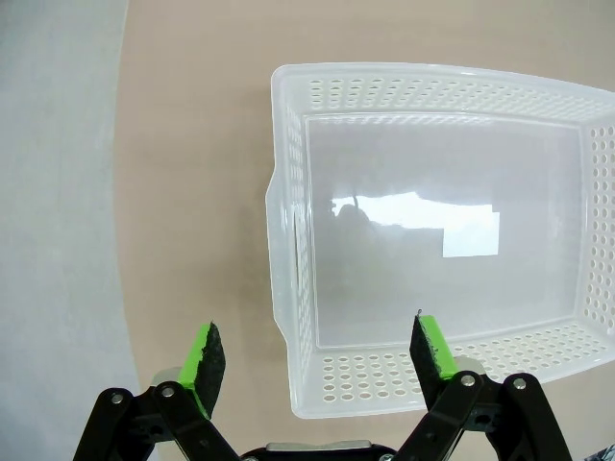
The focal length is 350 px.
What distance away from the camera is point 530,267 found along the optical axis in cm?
26.3

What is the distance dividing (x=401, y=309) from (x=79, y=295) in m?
0.83

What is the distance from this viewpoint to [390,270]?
26.8 centimetres

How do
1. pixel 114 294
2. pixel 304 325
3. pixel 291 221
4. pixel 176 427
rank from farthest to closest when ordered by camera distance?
1. pixel 114 294
2. pixel 304 325
3. pixel 291 221
4. pixel 176 427

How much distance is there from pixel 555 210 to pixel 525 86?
132mm

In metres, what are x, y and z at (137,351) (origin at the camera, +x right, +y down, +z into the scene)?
(-0.159, 0.108, 0.288)

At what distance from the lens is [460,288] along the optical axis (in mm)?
268

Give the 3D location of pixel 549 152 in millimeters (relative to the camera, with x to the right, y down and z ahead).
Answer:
(212, -73, 248)

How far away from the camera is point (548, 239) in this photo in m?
0.26

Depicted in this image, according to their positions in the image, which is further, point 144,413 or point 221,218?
point 221,218

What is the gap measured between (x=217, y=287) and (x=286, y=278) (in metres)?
0.10

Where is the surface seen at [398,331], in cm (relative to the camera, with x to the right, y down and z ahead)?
(7.6, 8.0, 27.6)

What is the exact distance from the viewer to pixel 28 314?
0.81 m

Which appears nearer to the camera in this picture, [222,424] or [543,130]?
[543,130]

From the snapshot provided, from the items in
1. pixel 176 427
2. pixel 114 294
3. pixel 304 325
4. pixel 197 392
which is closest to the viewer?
pixel 176 427

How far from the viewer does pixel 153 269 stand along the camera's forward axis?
0.28 m

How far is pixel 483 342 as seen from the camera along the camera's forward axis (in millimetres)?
271

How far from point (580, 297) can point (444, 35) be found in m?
0.27

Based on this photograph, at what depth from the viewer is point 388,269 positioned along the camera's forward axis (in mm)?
268

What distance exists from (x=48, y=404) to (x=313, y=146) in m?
1.28

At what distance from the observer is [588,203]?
0.815 ft

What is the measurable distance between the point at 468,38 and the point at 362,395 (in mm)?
292
